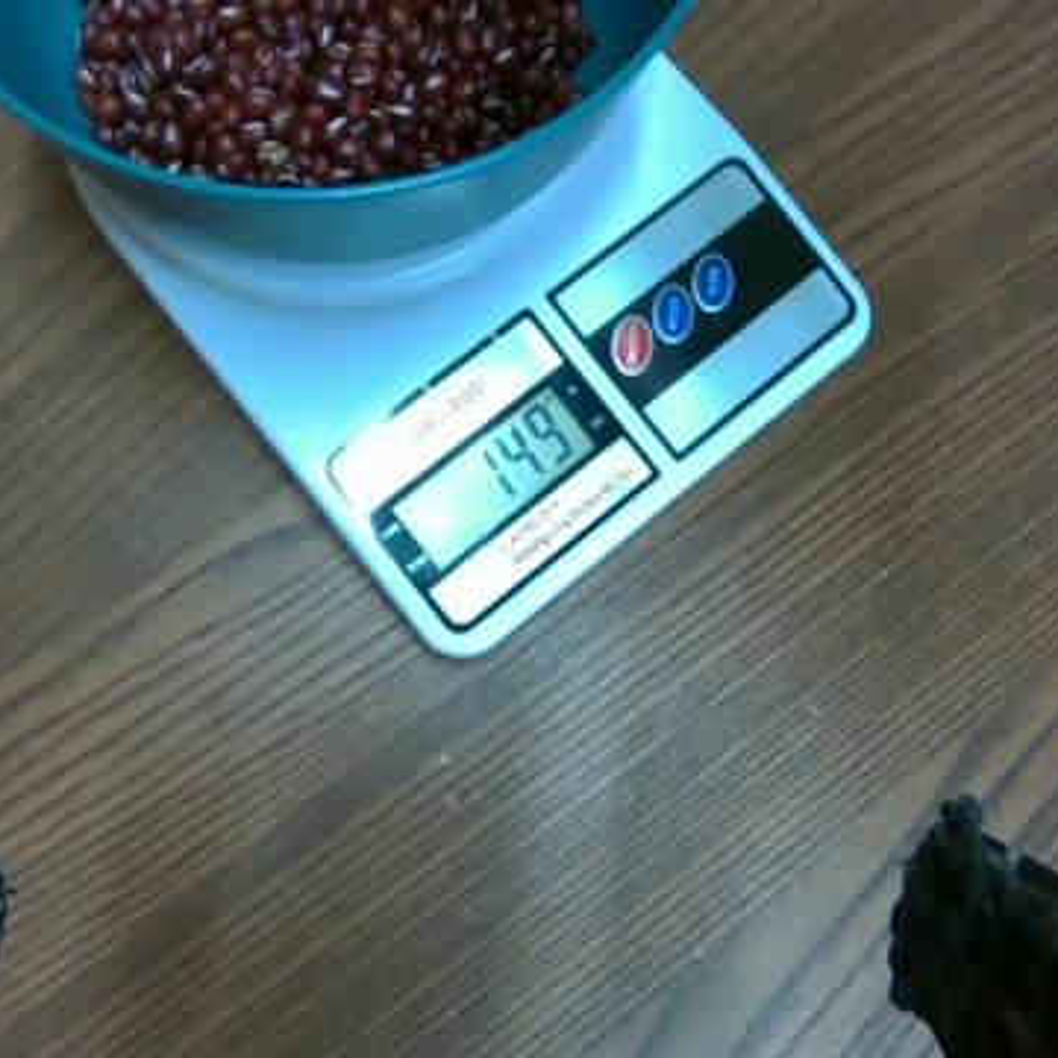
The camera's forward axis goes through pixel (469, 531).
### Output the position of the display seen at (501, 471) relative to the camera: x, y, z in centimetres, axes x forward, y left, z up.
24.4, -0.8, 1.6

